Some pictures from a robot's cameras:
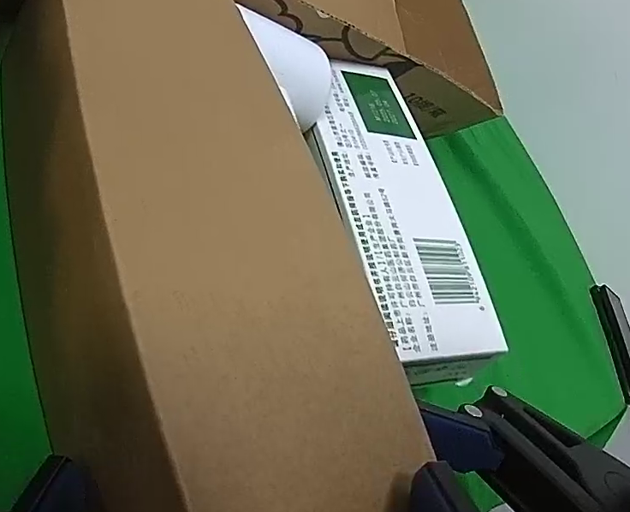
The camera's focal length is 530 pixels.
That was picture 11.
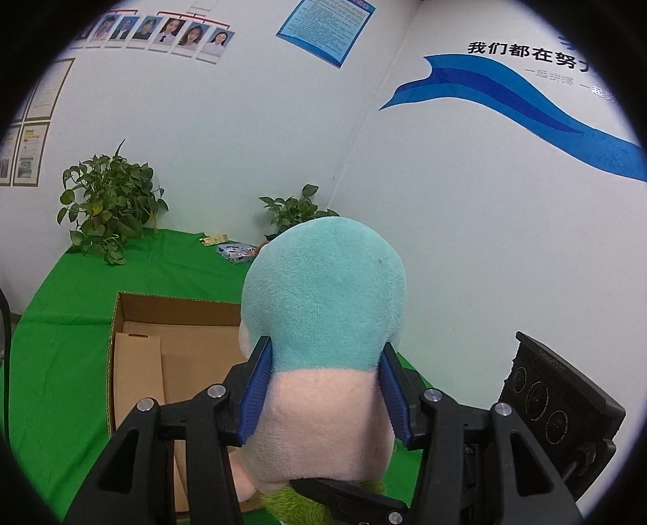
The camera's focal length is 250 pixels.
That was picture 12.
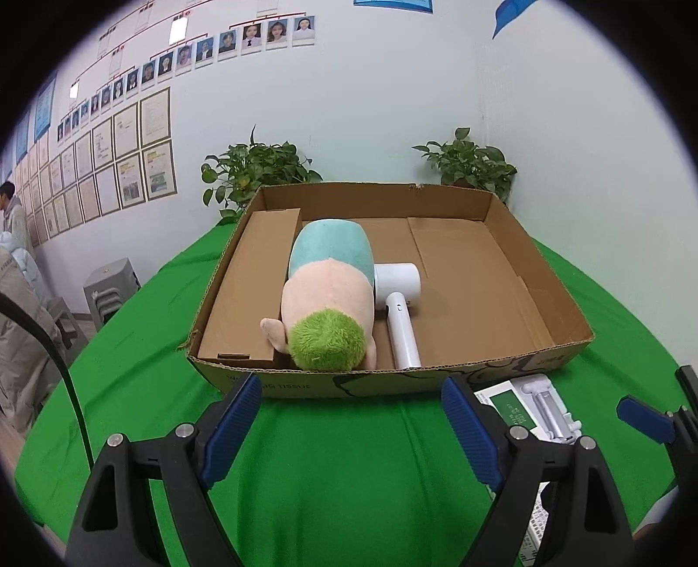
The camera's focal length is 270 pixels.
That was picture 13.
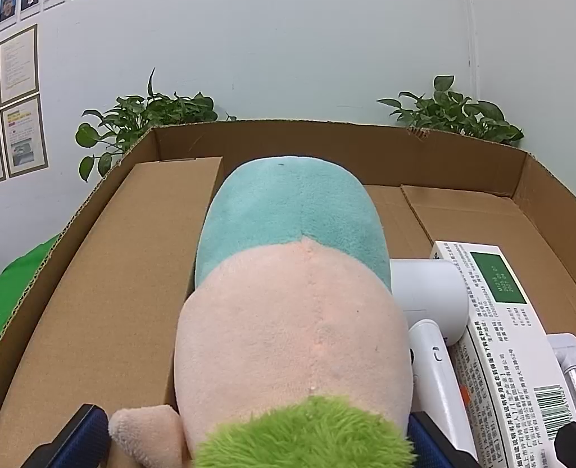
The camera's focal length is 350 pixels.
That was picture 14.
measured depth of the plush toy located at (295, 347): 10cm.
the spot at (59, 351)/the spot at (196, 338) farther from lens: The spot at (59, 351).
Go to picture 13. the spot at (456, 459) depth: 20cm.
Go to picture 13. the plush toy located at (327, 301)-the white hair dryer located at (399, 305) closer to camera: The plush toy.
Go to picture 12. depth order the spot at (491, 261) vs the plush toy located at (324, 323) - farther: The spot at (491, 261).
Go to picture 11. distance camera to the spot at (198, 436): 9cm.
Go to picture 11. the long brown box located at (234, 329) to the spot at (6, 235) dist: 9cm.
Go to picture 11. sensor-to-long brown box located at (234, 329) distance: 11cm.
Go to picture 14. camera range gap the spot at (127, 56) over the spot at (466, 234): 76cm.
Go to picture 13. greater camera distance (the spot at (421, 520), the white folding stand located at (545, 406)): The white folding stand located at (545, 406).
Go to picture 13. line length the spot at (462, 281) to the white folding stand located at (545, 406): 22cm.
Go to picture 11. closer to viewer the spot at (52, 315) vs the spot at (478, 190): The spot at (52, 315).
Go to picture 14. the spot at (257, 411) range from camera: 8cm.
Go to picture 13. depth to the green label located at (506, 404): 23cm.
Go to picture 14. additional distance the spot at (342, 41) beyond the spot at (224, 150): 73cm.
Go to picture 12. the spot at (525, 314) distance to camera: 53cm.
